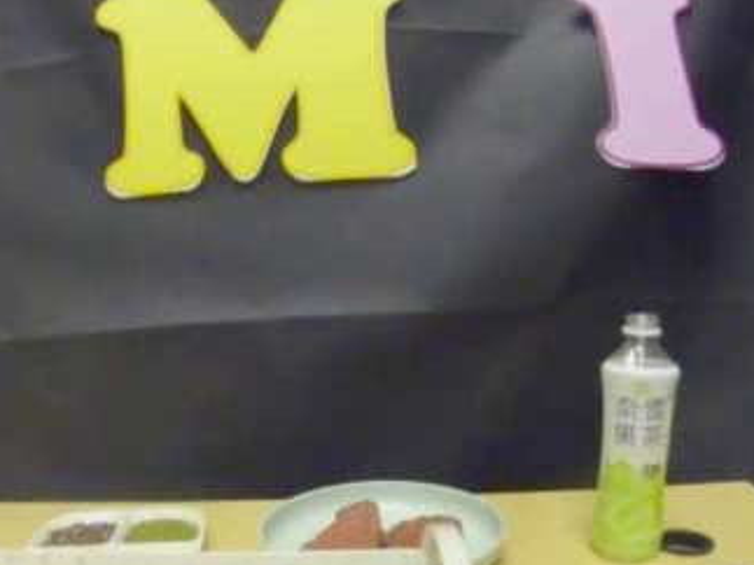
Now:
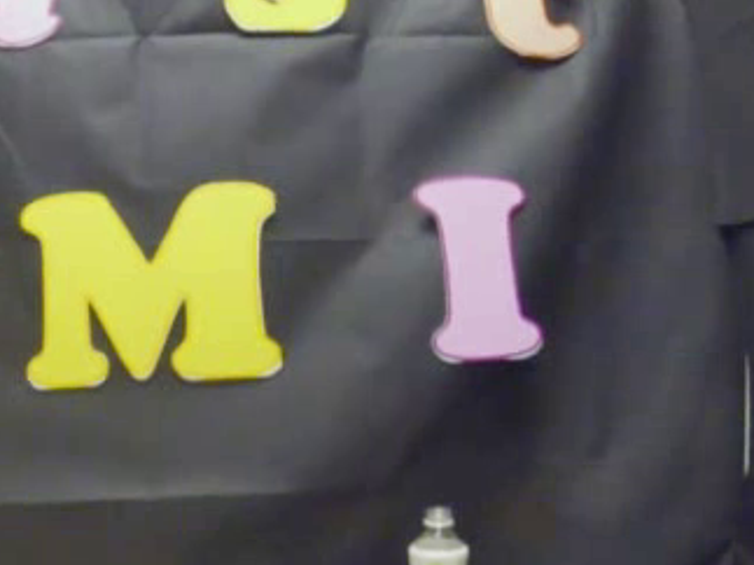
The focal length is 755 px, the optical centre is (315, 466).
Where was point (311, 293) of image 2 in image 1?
[448, 87]
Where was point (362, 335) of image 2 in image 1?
[513, 133]
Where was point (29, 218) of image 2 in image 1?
[106, 14]
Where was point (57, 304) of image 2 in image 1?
[141, 102]
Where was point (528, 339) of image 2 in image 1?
[709, 150]
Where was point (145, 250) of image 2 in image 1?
[247, 40]
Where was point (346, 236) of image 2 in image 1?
[486, 29]
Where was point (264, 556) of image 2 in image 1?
[401, 392]
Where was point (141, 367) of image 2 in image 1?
[245, 167]
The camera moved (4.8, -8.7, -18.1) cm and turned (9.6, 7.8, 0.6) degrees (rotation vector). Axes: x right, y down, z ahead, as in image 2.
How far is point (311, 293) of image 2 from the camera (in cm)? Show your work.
Match in image 1: (448, 87)
Lens distortion: too large to triangulate
Depth ≈ 97.8 cm
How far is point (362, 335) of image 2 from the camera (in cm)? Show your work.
Match in image 1: (513, 133)
Lens distortion: too large to triangulate
Depth ≈ 98.5 cm
